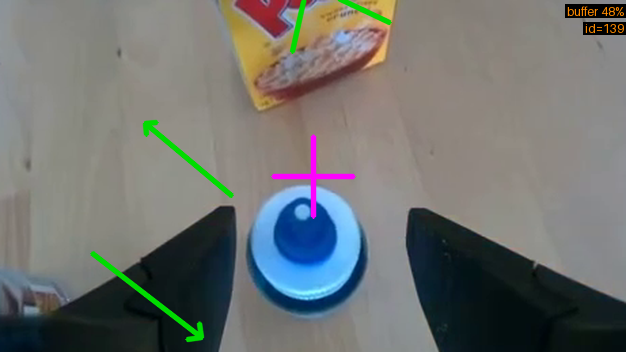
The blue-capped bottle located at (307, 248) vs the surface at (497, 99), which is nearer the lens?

The blue-capped bottle located at (307, 248)

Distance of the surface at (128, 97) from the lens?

8.9 inches

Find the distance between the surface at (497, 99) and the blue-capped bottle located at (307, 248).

6.5 inches

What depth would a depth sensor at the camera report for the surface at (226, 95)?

8.9 inches

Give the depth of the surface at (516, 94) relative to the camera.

9.0 inches

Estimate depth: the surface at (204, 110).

8.8 inches

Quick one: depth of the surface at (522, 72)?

9.1 inches

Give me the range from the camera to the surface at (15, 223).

8.1 inches

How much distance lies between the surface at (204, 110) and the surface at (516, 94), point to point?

6.3 inches

